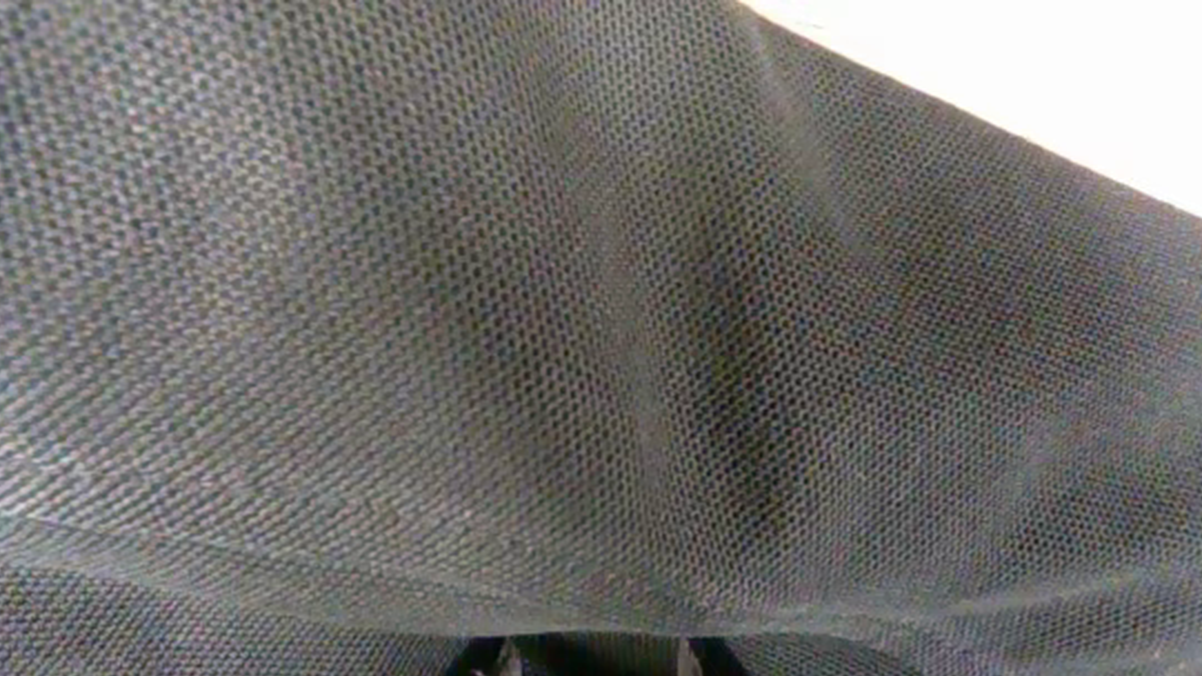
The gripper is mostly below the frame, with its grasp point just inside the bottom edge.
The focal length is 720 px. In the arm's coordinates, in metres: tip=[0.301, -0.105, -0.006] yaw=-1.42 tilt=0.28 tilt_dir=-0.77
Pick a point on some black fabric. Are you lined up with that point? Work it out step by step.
Black fabric: pixel (458, 319)
Spot straight below the gripper: (585, 628)
Error right in the image ~ -0.015 m
Error up in the image ~ 0.047 m
Image right, in the arm's axes = (cos(yaw), sin(yaw)) = (cos(-1.42), sin(-1.42)) = (0.150, -0.989)
Image up, in the arm's axes = (-sin(yaw), cos(yaw)) = (0.989, 0.150)
Move = error right * image right + error up * image up = -0.015 * (0.150, -0.989) + 0.047 * (0.989, 0.150) = (0.044, 0.022) m
Goal = tip + move = (0.301, -0.105) + (0.044, 0.022) = (0.345, -0.083) m
Distance to move = sqrt(0.044**2 + 0.022**2) = 0.049 m
Lined up (within 0.02 m)? 0.049 >= 0.02, so no
